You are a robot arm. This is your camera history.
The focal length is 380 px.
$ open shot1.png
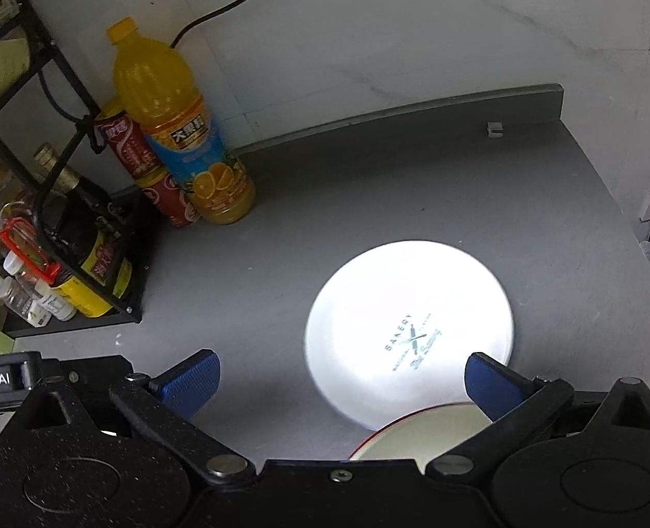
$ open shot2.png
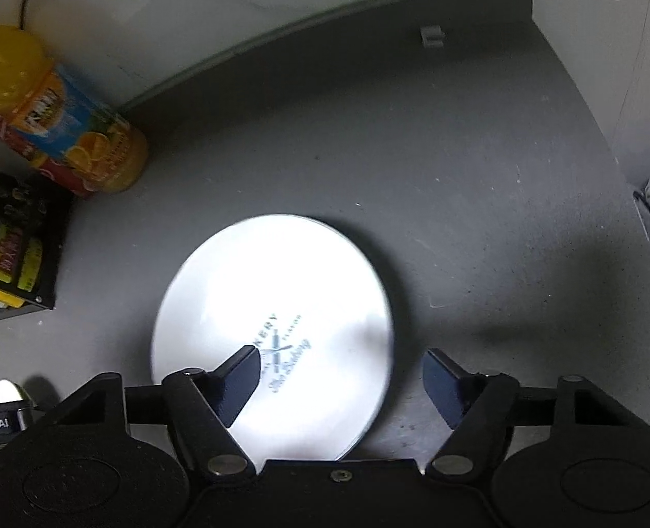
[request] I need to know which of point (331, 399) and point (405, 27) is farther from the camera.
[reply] point (405, 27)
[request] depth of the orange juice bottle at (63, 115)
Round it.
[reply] ~11 inches
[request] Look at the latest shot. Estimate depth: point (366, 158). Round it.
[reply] ~11 inches
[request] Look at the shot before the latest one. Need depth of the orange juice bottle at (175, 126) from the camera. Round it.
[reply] ~14 inches
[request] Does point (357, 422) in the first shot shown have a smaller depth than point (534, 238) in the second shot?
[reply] no
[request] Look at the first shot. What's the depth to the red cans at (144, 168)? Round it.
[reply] ~17 inches
